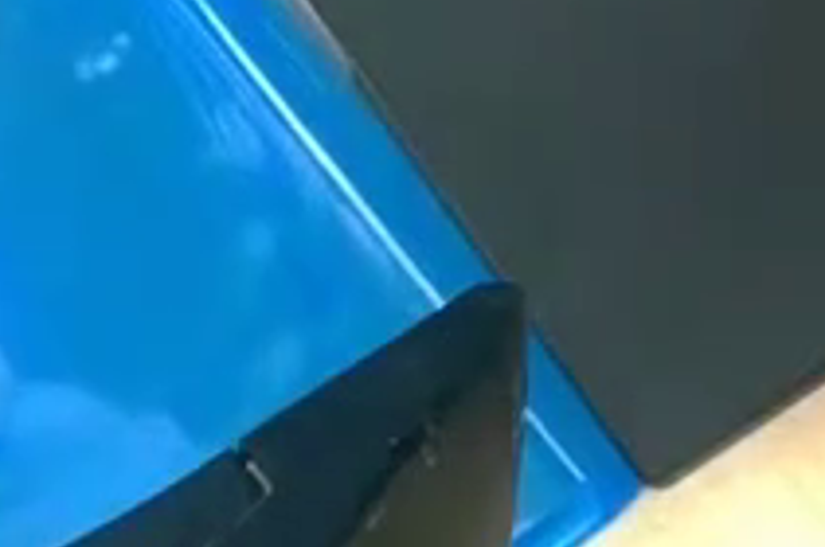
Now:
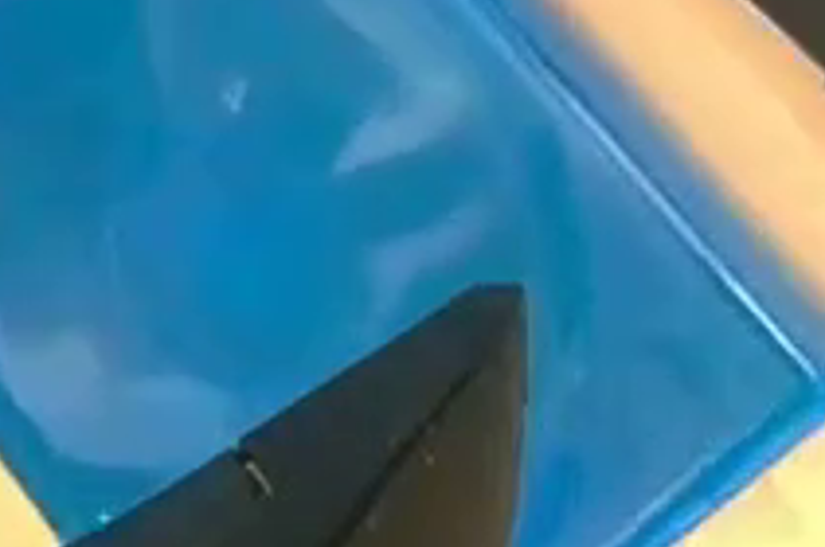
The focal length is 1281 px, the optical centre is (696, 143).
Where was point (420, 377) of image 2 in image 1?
on the gripper
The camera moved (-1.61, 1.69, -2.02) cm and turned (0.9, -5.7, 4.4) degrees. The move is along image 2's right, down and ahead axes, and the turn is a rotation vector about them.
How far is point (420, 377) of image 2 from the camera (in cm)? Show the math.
Match in image 1: it moves with the camera, so can't triangulate
Depth ≈ 8.6 cm
